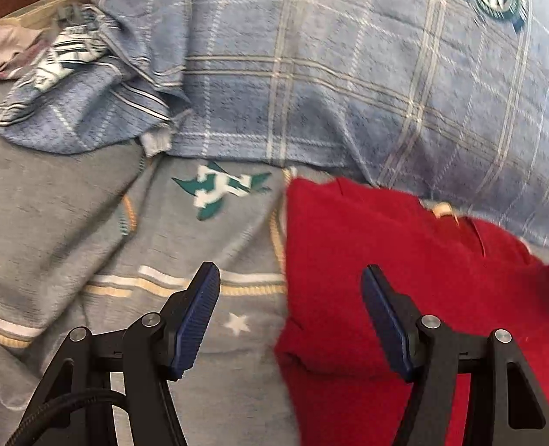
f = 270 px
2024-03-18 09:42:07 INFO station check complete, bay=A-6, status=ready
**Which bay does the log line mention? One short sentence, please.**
The log line mentions bay A-6.

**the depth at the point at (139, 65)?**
19.7cm

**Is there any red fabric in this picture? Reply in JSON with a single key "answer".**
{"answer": "yes"}

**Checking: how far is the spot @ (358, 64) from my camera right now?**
22.4cm

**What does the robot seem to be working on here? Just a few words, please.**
Handling or folding cloth

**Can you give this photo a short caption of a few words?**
Gripper fingers over colorful fabrics

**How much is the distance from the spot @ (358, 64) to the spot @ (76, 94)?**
26.8cm

